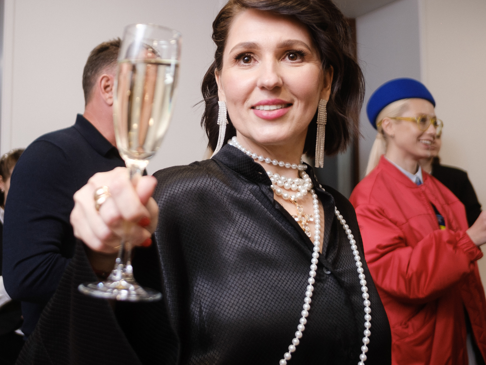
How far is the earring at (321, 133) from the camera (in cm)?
68.0
